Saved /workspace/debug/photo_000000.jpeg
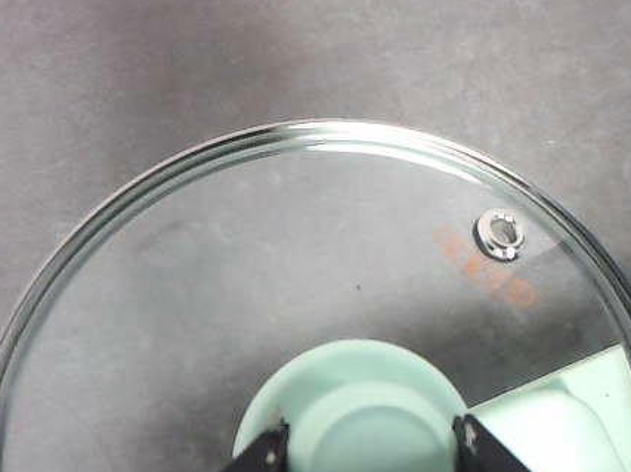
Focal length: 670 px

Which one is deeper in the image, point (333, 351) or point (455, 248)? Looks like point (455, 248).
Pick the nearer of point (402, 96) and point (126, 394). Closer: point (126, 394)
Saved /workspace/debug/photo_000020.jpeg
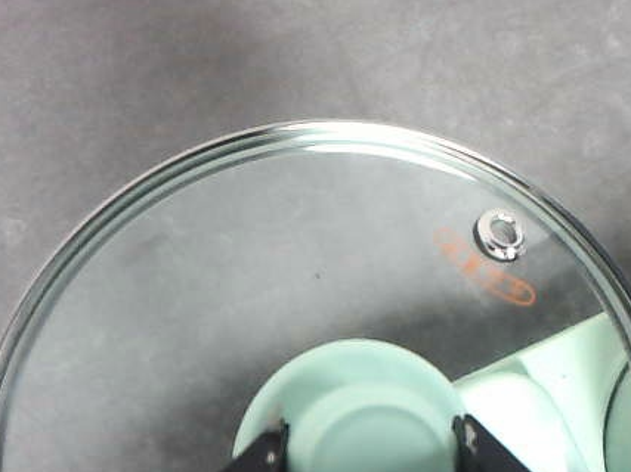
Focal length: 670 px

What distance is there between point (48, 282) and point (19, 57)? It's about 308 mm.
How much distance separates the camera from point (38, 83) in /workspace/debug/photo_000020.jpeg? Estimated at 408 mm.
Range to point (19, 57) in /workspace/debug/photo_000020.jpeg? It's roughly 412 mm from the lens.
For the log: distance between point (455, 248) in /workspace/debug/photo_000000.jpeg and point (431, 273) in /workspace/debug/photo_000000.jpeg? I'd say 23 mm.
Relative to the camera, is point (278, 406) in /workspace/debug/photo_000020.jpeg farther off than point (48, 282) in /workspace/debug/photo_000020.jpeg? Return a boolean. False
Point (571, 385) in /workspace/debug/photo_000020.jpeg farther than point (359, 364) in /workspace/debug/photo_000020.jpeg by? Just about 202 mm.
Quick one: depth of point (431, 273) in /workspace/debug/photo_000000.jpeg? Its depth is about 393 mm.
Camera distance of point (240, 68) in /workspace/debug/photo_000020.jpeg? Roughly 419 mm from the viewpoint.
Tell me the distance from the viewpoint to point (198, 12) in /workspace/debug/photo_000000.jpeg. Depth: 433 mm.
